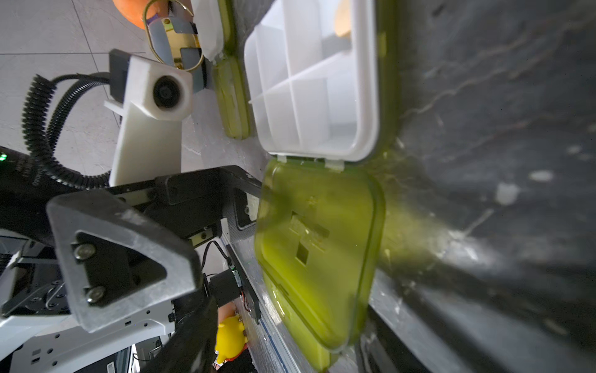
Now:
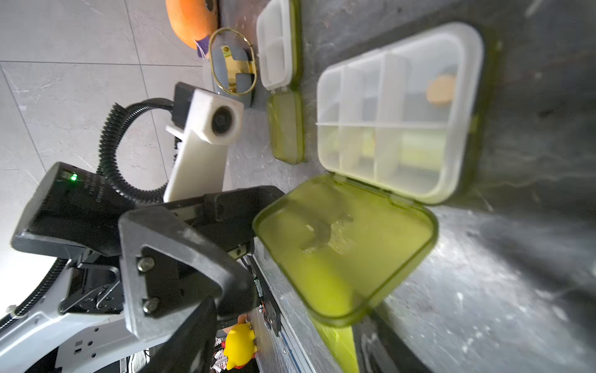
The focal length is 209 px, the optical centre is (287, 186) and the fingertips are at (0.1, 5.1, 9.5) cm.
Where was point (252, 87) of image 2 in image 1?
[200, 63]
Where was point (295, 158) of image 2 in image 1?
[241, 132]
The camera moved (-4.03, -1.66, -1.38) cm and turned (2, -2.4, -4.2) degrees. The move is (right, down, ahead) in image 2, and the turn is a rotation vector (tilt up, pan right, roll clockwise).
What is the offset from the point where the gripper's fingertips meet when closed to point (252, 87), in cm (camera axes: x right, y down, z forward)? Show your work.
Same point in image 1: (200, 63)
Lens distortion: small
With the camera's turn undone = (200, 63) rotated by (-2, 2.4, 4.2) degrees = (220, 69)
Parallax in x = 220 - 252 = -32 px
Pixels from centre = 220 - 287 = -67 px
Depth = (focal length * move right - pixels from centre * move ahead) / parallax = (209 * (-4.03) - (-67) * (-1.38)) / (-32) = (-842.27 - 92.46) / (-32) = -934.73 / (-32) = 29.2 cm
Right of the camera ≈ -4.8 cm
Down from the camera ≈ -13.0 cm
From the fingertips = (right, down, depth) - fingertips = (-4.8, -13.0, 29.2) - (0.1, 5.1, 9.5) = (-4.9, -18.1, 19.7) cm
Would the fingertips close on that exact spot? no
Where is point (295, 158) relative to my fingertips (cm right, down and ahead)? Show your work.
Same point in image 1: (241, 132)
Lens distortion: small
With the camera's turn undone = (241, 132) rotated by (-2, 2.4, 4.2) degrees = (254, 137)
Parallax in x = 254 - 295 = -41 px
Pixels from centre = 254 - 287 = -33 px
Depth = (focal length * move right - pixels from centre * move ahead) / parallax = (209 * (-4.03) - (-33) * (-1.38)) / (-41) = (-842.27 - 45.54) / (-41) = -887.81 / (-41) = 21.7 cm
Right of the camera ≈ 0.8 cm
Down from the camera ≈ -2.7 cm
From the fingertips = (right, down, depth) - fingertips = (0.8, -2.7, 21.7) - (0.1, 5.1, 9.5) = (0.7, -7.8, 12.2) cm
Would the fingertips close on that exact spot? no
